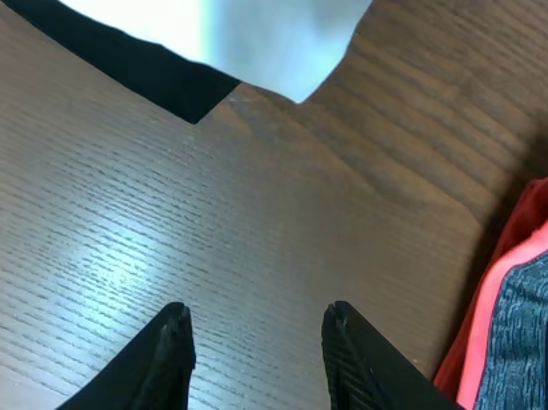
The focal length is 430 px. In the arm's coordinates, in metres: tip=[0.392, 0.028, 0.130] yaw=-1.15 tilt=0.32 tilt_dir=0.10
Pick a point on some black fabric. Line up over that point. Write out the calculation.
Black fabric: pixel (186, 88)
Where the gripper would land: (230, 193)
Offset right in the picture ~ -0.023 m
Offset up in the picture ~ 0.055 m
Picture right, in the arm's axes = (cos(yaw), sin(yaw)) = (cos(-1.15), sin(-1.15)) = (0.408, -0.913)
Picture up, in the arm's axes = (-sin(yaw), cos(yaw)) = (0.913, 0.408)
Move = offset right * picture right + offset up * picture up = -0.023 * (0.408, -0.913) + 0.055 * (0.913, 0.408) = (0.041, 0.043) m
Goal = tip + move = (0.392, 0.028) + (0.041, 0.043) = (0.433, 0.071) m
Distance to move = sqrt(0.041**2 + 0.043**2) = 0.059 m
Already lined up (within 0.02 m)? 0.059 >= 0.02, so no
